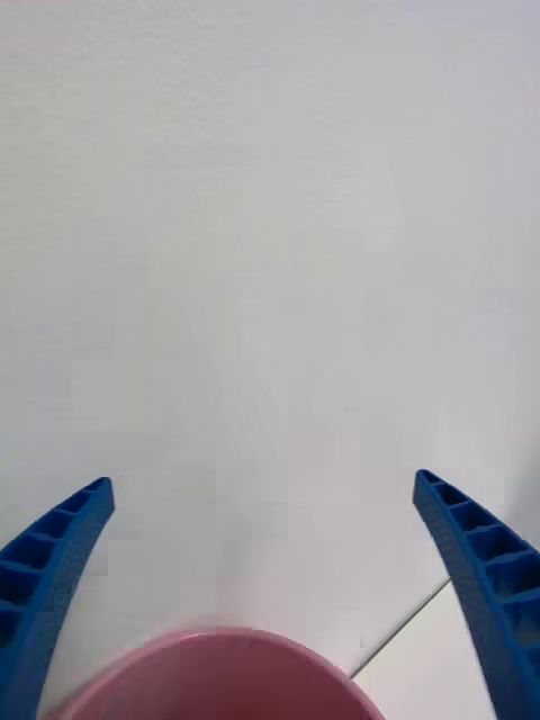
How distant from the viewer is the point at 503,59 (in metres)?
0.257

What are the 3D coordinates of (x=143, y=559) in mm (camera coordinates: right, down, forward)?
(-57, 90, 201)

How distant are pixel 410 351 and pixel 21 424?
0.234 m

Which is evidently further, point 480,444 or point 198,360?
point 480,444

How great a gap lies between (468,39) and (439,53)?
1.07 inches

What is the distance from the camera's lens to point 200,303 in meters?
0.177

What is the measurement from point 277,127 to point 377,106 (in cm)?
6.3

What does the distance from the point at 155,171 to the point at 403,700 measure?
0.511 meters

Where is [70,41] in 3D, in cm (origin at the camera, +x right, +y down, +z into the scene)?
(-5.4, -8.8, 12.0)

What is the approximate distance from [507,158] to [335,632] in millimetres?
392

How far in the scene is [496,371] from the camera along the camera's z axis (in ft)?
1.351

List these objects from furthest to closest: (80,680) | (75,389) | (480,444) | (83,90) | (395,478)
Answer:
(480,444)
(395,478)
(80,680)
(75,389)
(83,90)

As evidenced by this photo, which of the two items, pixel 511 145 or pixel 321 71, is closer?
pixel 321 71

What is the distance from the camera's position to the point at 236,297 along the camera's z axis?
18.7 centimetres

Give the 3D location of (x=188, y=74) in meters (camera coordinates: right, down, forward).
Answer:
(-0.026, -0.094, 0.144)

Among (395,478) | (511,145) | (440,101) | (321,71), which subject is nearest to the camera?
(321,71)

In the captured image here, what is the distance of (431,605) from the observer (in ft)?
1.735

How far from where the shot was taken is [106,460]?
0.171m

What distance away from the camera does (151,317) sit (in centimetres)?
16.4

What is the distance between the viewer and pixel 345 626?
38.3cm

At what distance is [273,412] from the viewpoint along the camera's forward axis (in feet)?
0.745

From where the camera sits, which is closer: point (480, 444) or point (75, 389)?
point (75, 389)

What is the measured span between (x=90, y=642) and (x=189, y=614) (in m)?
0.055
